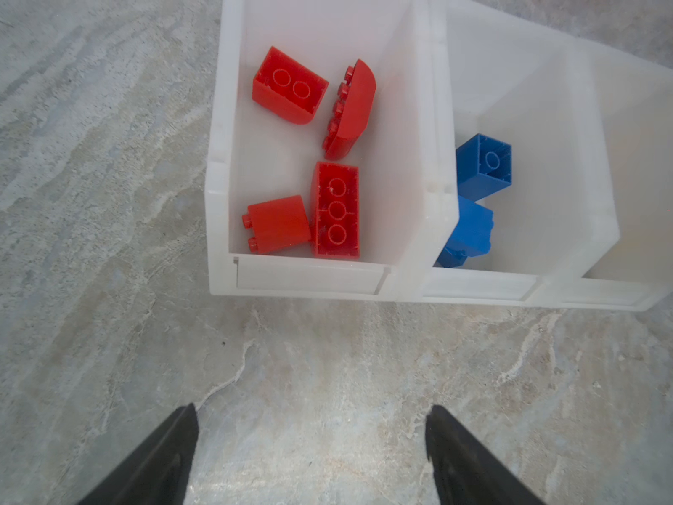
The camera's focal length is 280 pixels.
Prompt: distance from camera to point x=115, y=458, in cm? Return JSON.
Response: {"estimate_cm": 15.2}

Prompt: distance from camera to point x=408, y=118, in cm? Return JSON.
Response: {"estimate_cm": 17.8}

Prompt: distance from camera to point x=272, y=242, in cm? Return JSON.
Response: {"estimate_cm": 18.5}

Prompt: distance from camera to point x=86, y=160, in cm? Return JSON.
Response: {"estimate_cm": 17.2}

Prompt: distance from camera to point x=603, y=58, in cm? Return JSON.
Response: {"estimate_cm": 22.7}

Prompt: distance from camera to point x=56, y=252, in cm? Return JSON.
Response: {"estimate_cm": 15.9}

